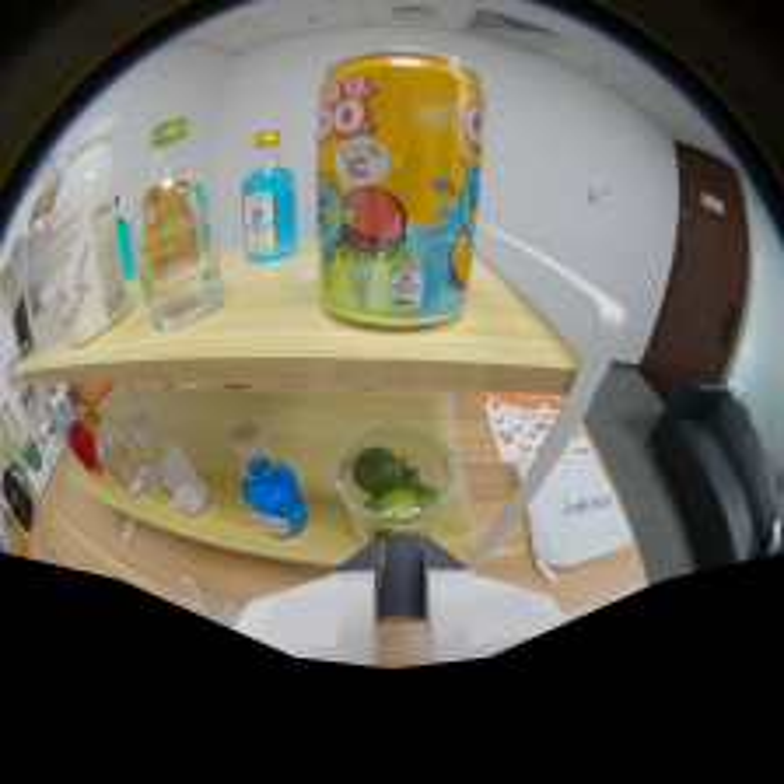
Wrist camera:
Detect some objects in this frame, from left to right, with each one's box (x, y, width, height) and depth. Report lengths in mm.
- clear glass bottle: [130, 413, 76, 101]; 176 mm
- clear glass bottle: [133, 116, 91, 213]; 87 mm
- blue liquid bottle: [231, 424, 77, 115]; 174 mm
- blue liquid bottle: [242, 130, 56, 132]; 148 mm
- yellow soda can: [315, 49, 168, 277]; 57 mm
- white drawstring bag: [528, 458, 106, 123]; 363 mm

